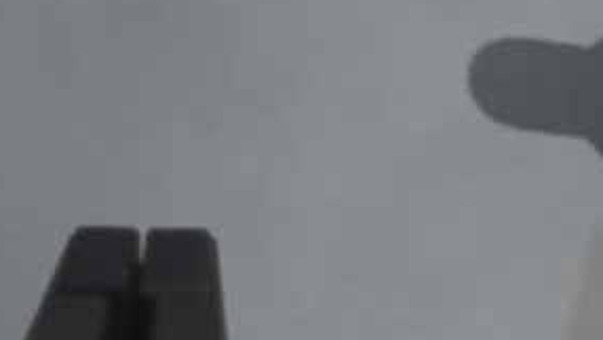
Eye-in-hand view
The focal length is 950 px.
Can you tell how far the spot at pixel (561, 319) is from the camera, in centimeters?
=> 19.7 centimeters
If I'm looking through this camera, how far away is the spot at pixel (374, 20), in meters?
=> 0.184 meters
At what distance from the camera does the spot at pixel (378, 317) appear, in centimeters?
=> 19.8 centimeters
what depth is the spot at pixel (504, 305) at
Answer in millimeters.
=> 197 millimeters
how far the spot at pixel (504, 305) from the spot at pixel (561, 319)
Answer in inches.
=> 0.5 inches
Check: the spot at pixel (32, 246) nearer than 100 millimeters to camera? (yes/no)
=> no
